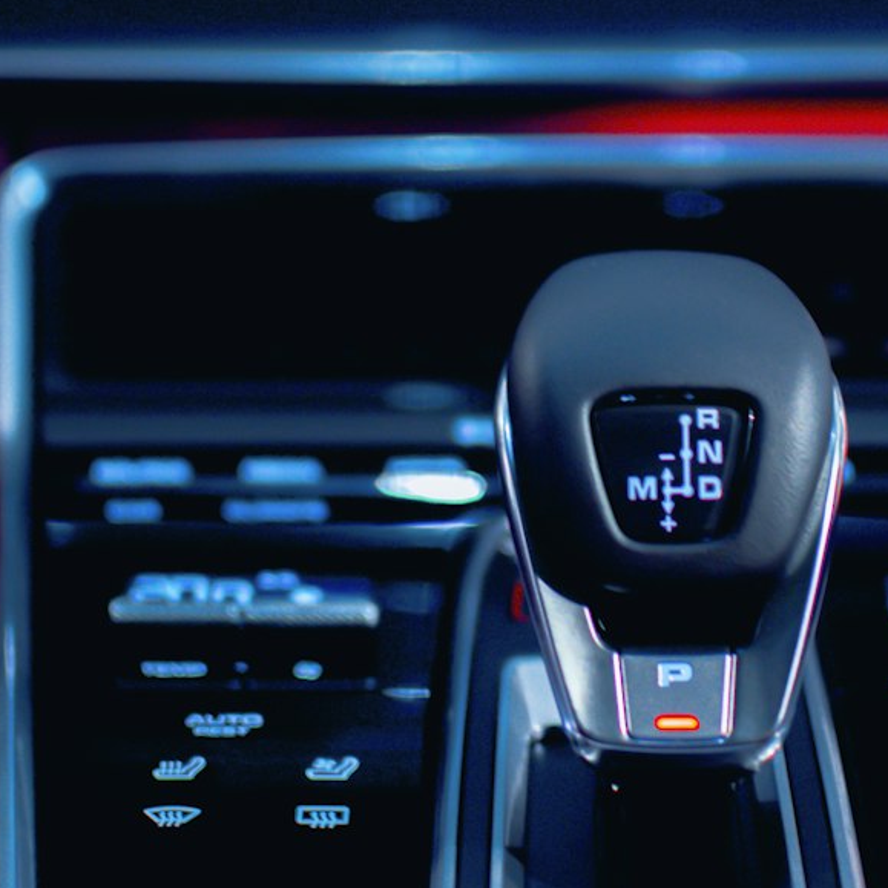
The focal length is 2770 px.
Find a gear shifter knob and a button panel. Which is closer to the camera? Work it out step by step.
Gear shifter knob: at (672, 496), depth ≈ 45.4 cm
Button panel: at (235, 819), depth ≈ 51.0 cm
Compare the depths: 45.4 < 51.0
Closer: gear shifter knob
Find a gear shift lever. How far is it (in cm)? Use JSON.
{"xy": [640, 864], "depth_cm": 49.0}
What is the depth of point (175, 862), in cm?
50.4
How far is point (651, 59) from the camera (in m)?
0.56
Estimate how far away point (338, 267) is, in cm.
56.7
